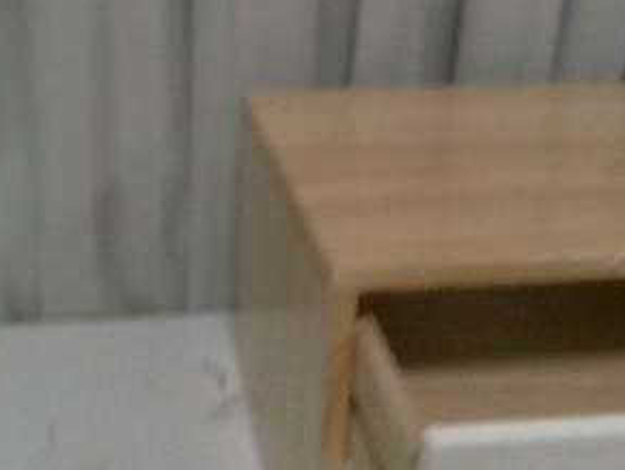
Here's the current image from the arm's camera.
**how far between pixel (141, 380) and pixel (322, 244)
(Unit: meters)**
Roughly 0.298 meters.

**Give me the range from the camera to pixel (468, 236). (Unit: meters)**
Roughly 0.373 meters.

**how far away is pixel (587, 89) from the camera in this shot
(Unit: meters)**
Roughly 0.596 meters.

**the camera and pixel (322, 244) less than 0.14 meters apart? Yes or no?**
No.

